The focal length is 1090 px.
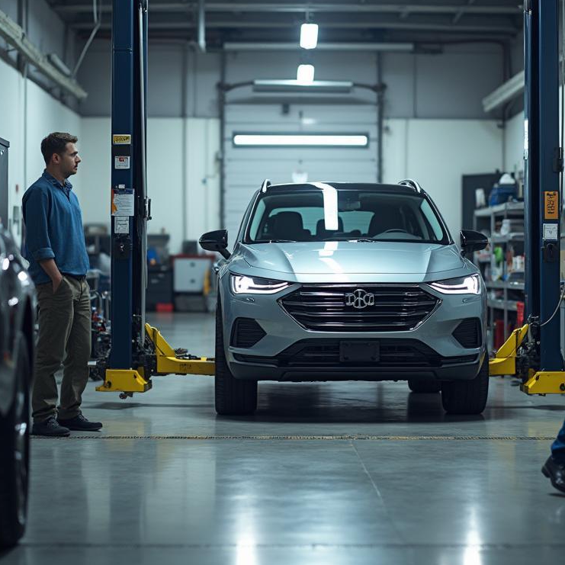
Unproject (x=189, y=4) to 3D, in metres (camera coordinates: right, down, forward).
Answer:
(-1.68, -5.04, 19.74)

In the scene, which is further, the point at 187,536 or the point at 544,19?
the point at 544,19

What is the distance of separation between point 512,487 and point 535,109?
3810 mm

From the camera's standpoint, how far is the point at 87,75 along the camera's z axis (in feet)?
76.2

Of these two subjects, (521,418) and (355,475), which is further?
(521,418)

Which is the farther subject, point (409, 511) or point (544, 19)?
point (544, 19)

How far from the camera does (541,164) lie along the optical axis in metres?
7.77

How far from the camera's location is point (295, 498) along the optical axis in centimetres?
462

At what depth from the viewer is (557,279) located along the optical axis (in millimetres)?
7636

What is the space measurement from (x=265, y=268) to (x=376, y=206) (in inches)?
56.0

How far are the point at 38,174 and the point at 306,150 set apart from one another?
6.79m

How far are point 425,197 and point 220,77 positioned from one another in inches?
626

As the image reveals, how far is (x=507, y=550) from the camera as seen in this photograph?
3.73 m

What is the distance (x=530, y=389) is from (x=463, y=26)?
15117 millimetres

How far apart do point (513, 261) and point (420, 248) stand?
5.28m

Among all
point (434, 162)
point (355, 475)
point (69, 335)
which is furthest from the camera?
point (434, 162)

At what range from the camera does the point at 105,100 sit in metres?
23.3

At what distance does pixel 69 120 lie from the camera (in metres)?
21.7

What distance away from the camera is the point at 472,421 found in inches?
279

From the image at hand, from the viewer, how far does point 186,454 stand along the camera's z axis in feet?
19.1

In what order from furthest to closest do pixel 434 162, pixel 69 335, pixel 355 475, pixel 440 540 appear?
1. pixel 434 162
2. pixel 69 335
3. pixel 355 475
4. pixel 440 540

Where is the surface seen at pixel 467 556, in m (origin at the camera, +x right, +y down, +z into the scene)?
(0.61, 0.91, 3.63)

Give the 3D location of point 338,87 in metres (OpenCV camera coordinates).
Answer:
(1.18, -4.14, 23.06)
